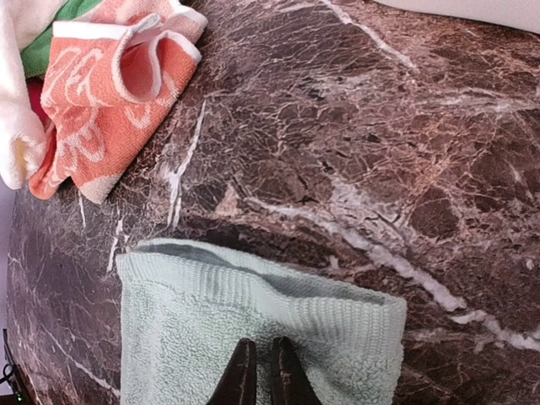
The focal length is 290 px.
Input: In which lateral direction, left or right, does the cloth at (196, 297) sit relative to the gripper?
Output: Left.
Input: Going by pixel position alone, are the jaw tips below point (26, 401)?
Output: No.
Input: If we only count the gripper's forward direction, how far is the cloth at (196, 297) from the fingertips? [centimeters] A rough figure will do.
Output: 2 cm.
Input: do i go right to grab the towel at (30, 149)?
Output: No.
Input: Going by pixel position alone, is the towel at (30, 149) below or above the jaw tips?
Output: Above.
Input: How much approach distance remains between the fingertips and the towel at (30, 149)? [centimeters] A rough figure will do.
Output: 13 cm.
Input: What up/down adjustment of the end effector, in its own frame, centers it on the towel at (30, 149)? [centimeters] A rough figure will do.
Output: Up: 5 cm.
